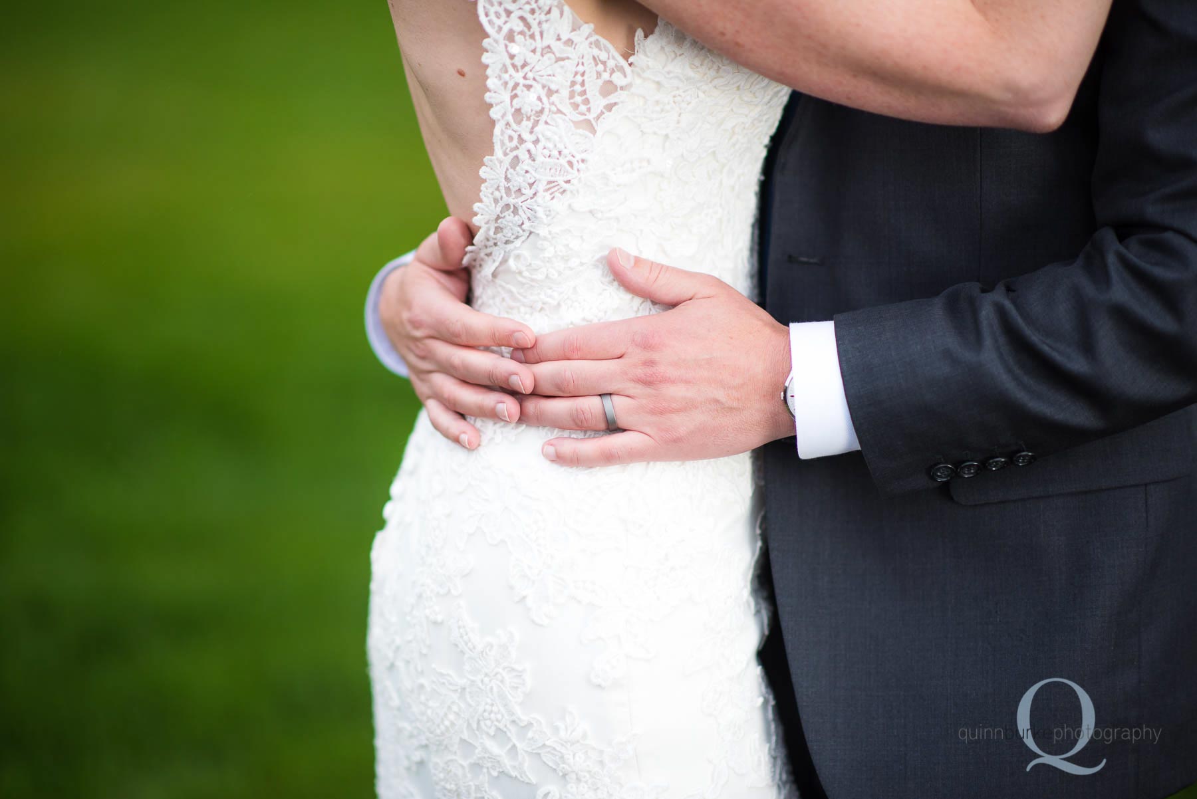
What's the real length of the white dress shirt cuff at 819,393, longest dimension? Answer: 0.09 metres
